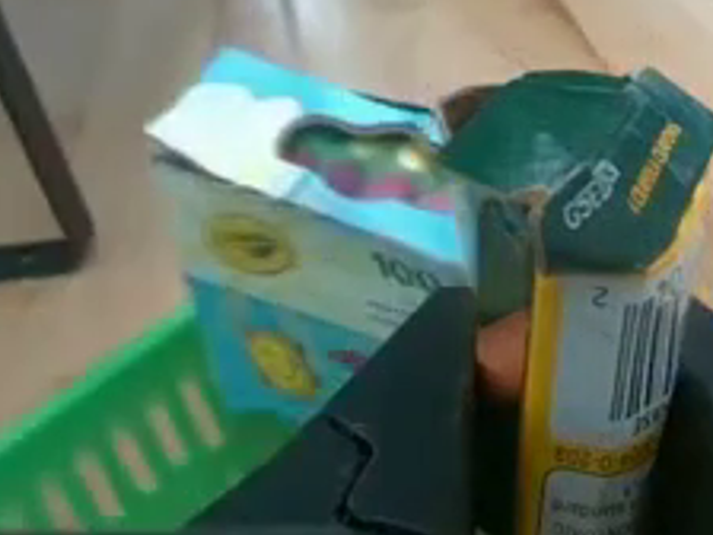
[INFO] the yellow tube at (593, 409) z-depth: 8.3 cm
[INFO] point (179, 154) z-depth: 14.3 cm
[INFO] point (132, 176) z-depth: 34.9 cm
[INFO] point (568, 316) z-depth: 8.0 cm
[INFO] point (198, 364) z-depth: 18.9 cm
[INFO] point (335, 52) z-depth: 39.4 cm
